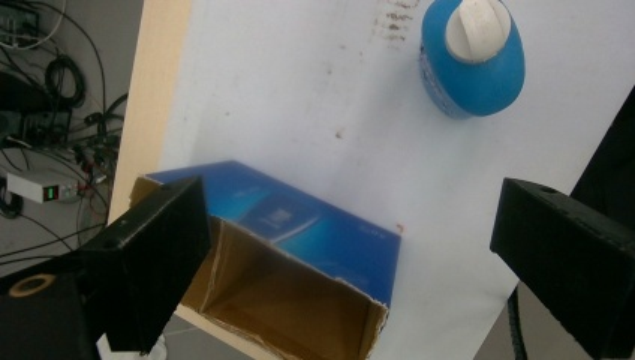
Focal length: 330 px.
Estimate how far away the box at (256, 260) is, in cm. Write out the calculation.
Physical span: about 17.8 cm
Endpoints: (226, 327), (290, 186)
Apparent span = sqrt((290 - 226)^2 + (327 - 186)^2) = 155 px
Distance from the camera = focal length * physical span / apparent span = 330 * 17.8 / 155 = 37.9 cm
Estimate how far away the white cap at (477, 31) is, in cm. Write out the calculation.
Physical span: about 3.2 cm
Endpoints: (447, 31), (509, 31)
Apparent span = 509 - 447 = 62 px
Distance from the camera = focal length * physical span / apparent span = 330 * 3.2 / 62 = 17.0 cm
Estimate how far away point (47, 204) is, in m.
1.561
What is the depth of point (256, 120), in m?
0.428
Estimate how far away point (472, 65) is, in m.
0.193
